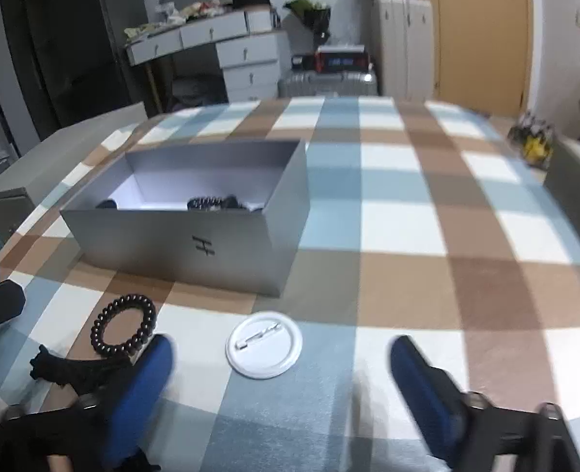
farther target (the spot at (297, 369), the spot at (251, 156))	spot at (251, 156)
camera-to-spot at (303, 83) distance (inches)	50.4
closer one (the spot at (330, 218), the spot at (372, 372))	spot at (372, 372)
